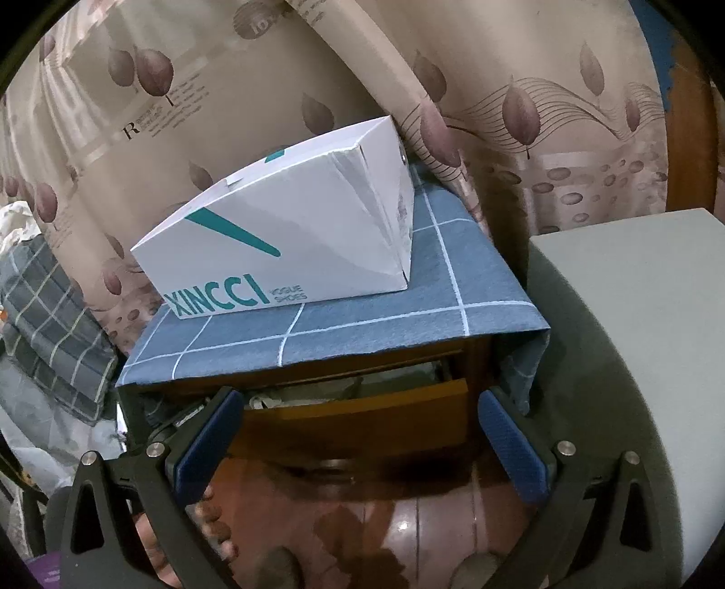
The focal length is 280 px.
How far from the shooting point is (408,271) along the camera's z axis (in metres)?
0.217

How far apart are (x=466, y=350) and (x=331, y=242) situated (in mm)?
164

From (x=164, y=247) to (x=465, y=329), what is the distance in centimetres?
27.3

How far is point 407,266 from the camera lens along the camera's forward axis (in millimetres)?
216

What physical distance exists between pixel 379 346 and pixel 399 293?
52 millimetres

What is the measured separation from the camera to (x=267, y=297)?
0.795ft

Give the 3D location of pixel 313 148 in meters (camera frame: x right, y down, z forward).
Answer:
(-0.066, -0.223, 0.342)

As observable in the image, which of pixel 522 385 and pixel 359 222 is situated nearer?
pixel 359 222

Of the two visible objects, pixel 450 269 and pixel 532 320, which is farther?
pixel 450 269

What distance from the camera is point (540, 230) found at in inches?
15.69

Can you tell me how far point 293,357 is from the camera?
18.7 cm

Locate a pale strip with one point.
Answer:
(294,403)

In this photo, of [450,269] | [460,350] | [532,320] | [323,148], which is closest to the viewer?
[532,320]

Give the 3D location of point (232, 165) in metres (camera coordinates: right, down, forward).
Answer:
(-0.264, -0.292, 0.477)

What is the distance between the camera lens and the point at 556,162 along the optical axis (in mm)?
305

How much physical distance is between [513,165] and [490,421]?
409 mm

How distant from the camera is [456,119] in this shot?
361mm

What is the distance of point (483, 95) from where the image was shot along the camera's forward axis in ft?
0.936
